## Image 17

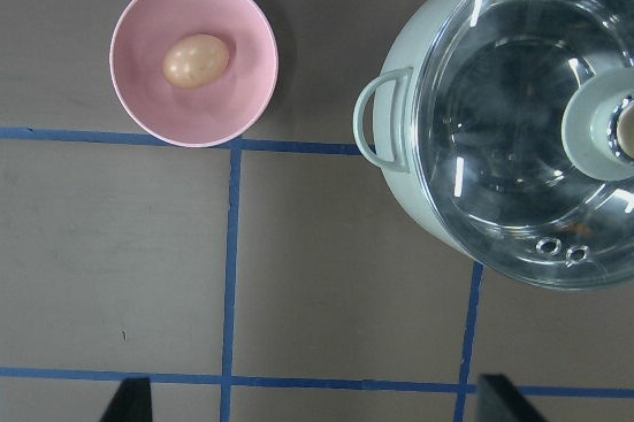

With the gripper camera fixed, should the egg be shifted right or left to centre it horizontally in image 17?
Right.

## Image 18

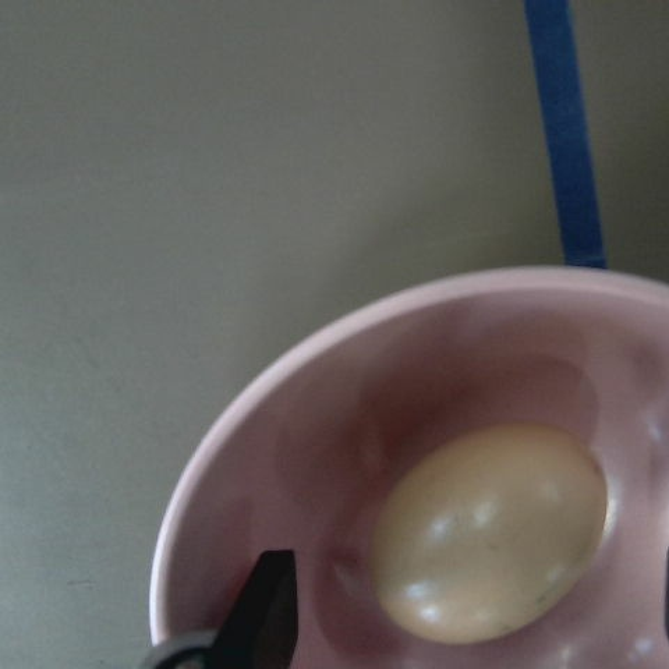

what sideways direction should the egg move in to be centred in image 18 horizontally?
Left.

